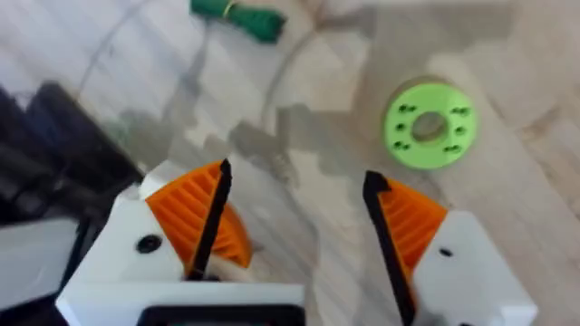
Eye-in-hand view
1. the disc at [429, 124], width
Use cm. Digits only.
8.8
2. Say the depth of the disc at [429, 124]. Use cm. Digits only.
35.0
